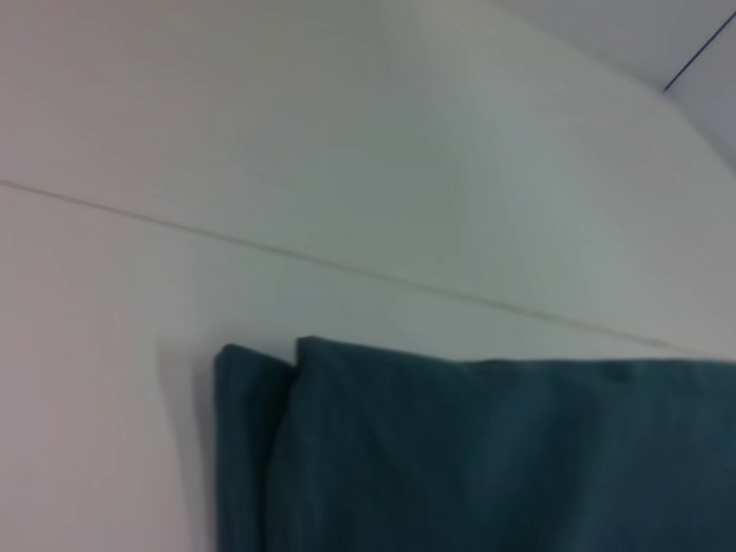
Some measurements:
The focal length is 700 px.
<question>Find the depth of pixel <454, 418>. Report lengths in cm. A rough figure will do. Digits only.</question>
<answer>33</answer>
<question>Quick one: depth of pixel <162, 158> in cm? A rough figure will do. Digits only.</question>
<answer>35</answer>
<question>How far off is pixel <672, 519> from whoever took this picture in cm? A rough figure will do. Digits only.</question>
<answer>36</answer>
<question>Nearer to camera: pixel <543, 464>, or pixel <733, 446>?</question>
<answer>pixel <543, 464></answer>
